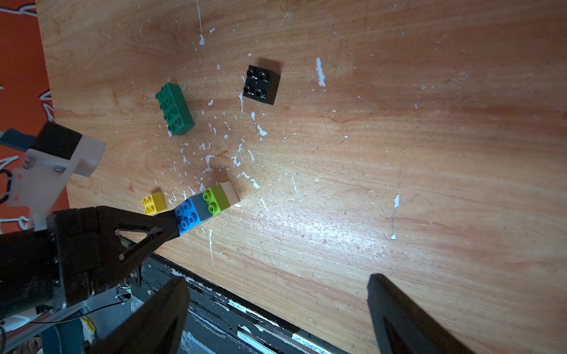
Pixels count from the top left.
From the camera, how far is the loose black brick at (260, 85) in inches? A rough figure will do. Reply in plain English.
8 inches from the camera.
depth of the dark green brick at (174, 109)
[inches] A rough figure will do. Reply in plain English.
Roughly 11 inches.
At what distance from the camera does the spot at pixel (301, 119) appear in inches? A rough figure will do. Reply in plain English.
Somewhere near 9 inches.
